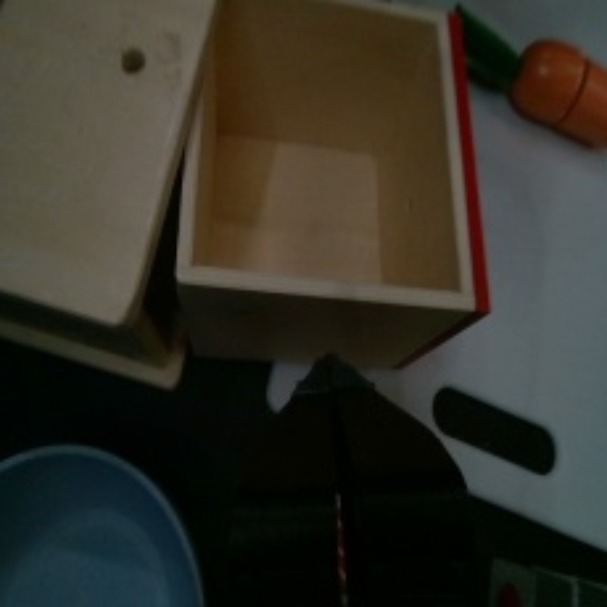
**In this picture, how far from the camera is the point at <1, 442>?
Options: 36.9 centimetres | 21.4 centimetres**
21.4 centimetres

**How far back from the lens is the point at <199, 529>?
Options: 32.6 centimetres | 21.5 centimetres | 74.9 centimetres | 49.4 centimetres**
21.5 centimetres

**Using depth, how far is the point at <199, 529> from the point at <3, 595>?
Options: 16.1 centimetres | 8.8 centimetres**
8.8 centimetres

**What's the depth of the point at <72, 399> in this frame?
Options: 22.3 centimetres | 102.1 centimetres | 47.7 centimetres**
22.3 centimetres

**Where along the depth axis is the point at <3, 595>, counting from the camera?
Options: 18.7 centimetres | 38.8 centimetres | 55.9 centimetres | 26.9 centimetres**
18.7 centimetres

